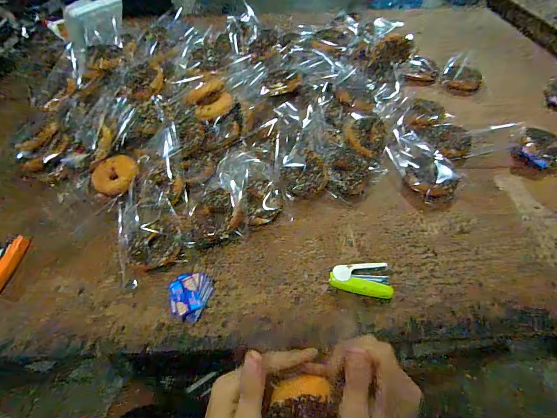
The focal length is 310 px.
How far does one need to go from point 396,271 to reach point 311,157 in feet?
0.773

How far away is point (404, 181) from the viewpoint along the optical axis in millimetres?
584

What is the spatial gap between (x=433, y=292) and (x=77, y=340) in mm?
503

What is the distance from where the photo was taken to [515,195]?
57.1 centimetres

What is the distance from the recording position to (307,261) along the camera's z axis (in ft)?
1.616

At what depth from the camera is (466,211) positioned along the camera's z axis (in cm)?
53.7

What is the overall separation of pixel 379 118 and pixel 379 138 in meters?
0.047

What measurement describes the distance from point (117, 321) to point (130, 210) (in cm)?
18.0

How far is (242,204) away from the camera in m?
0.527

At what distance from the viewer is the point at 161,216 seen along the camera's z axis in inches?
20.74

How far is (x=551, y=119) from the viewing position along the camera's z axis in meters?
0.712

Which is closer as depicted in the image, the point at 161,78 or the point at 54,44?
the point at 161,78

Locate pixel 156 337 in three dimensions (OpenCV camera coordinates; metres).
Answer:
(-0.166, 0.175, 0.427)

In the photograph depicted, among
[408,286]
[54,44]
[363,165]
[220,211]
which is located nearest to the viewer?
[408,286]

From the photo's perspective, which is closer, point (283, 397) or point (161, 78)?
point (283, 397)

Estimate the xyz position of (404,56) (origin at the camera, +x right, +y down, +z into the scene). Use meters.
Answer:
(0.317, -0.385, 0.791)

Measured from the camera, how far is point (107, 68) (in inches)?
26.95

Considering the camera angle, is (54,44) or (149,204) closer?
(149,204)

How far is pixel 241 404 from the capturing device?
0.254 metres

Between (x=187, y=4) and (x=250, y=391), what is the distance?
1.571 metres

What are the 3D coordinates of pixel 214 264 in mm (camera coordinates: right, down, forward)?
(-99, 87, 489)

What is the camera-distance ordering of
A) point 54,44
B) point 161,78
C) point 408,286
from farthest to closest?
1. point 54,44
2. point 161,78
3. point 408,286

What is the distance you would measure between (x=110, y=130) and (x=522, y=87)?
1.017 m
